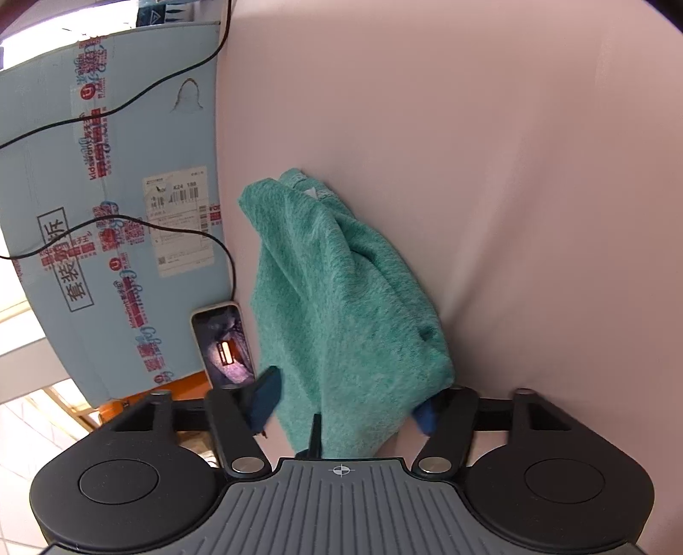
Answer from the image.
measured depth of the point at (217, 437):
65 mm
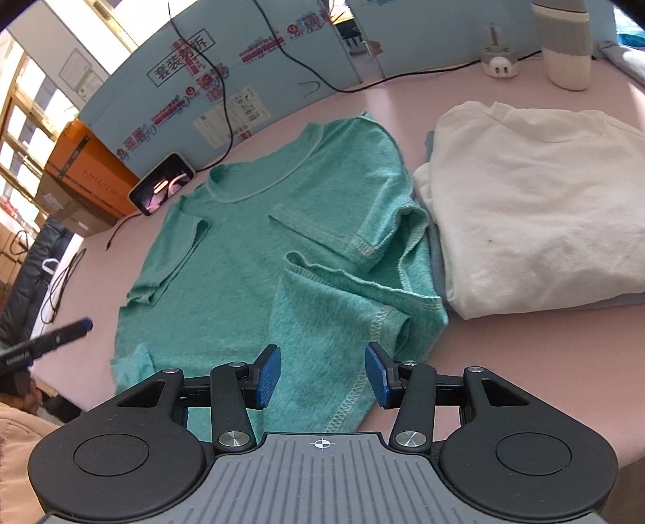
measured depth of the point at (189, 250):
388 mm
